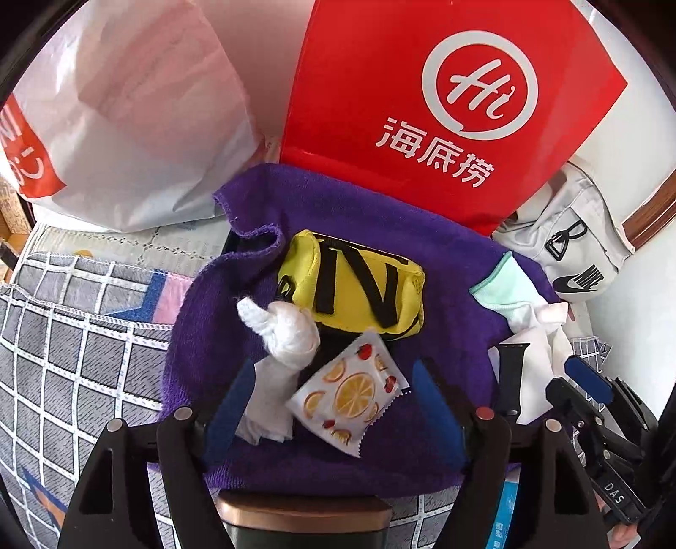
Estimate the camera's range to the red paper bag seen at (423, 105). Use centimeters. Around 12.8 centimeters.
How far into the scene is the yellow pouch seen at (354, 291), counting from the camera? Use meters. The camera is 0.166 meters from the yellow pouch seen at (354, 291).
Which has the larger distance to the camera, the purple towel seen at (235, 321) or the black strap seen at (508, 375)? The black strap, it's more distant.
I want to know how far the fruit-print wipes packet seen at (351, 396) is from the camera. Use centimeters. Roughly 13.8 centimeters.
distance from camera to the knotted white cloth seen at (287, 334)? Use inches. Estimated at 5.0 inches.
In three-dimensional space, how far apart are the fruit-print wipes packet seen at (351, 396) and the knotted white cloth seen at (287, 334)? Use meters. approx 0.051 meters
